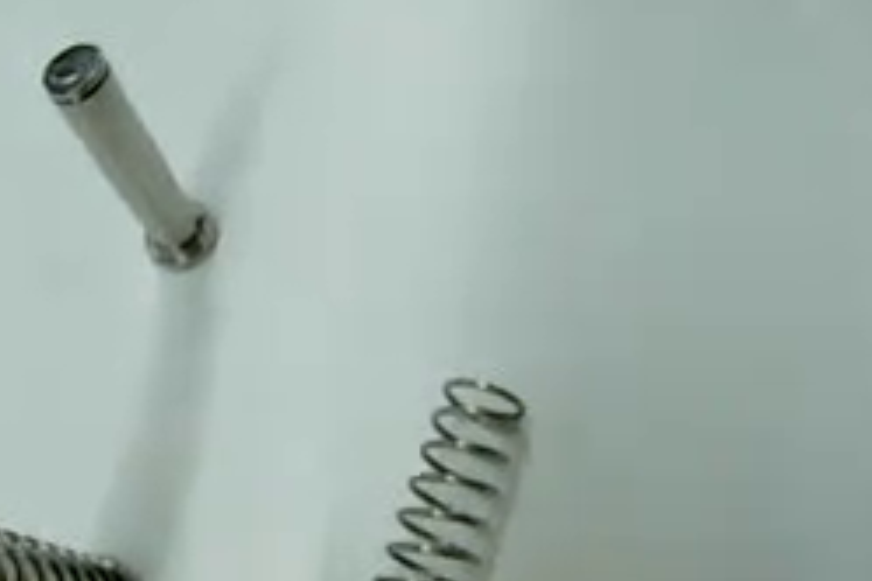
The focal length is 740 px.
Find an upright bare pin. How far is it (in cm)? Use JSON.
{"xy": [131, 152], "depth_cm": 13.3}
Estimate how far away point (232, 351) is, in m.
0.153
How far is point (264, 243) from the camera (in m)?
0.165
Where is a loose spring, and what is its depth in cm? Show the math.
Position in the image: (443, 526)
Edge pixels: (401, 506), (499, 546)
Apparent size = √((499 − 401)² + (546 − 506)²) = 106 px
Real size ≈ 2.0 cm
Depth = focal length × real size ÷ apparent size = 740 × 2.0 ÷ 106 = 14.0 cm
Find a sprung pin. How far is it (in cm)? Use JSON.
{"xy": [8, 572], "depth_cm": 9.4}
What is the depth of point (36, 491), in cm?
14.2
